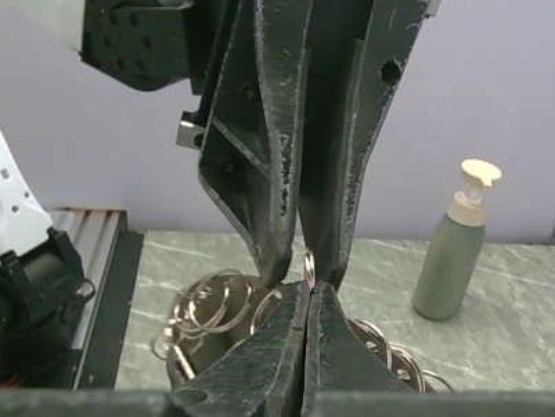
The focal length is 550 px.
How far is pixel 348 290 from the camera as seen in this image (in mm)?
733

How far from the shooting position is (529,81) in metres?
0.78

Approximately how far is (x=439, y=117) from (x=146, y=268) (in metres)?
0.47

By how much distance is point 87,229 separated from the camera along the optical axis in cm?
79.1

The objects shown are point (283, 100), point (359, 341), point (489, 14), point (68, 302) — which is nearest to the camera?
point (359, 341)

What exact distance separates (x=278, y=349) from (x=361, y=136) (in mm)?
102

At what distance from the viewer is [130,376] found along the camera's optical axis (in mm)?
574

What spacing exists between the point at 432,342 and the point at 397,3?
1.795 ft

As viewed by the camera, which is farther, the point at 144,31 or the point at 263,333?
the point at 144,31

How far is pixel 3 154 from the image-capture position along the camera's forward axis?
1.558 feet

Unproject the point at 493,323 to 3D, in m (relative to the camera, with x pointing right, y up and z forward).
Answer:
(0.289, -0.154, 0.700)

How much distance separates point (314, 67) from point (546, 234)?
2.888 ft

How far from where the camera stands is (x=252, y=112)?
0.21 metres

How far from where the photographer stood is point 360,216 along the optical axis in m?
0.88

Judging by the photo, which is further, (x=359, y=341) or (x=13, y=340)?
(x=13, y=340)

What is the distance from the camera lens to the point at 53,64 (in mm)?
717

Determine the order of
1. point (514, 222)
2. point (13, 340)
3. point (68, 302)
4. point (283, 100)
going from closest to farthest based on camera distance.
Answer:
point (283, 100) < point (13, 340) < point (68, 302) < point (514, 222)

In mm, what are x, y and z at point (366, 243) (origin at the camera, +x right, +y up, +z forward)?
(139, -54, 840)

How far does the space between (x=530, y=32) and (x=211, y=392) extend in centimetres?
80.9

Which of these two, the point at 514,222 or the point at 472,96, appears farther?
the point at 514,222

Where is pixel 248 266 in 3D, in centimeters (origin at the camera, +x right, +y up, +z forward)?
(-3.9, -8.1, 76.1)

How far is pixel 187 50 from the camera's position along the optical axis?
0.944 feet

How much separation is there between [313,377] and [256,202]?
10.9 centimetres
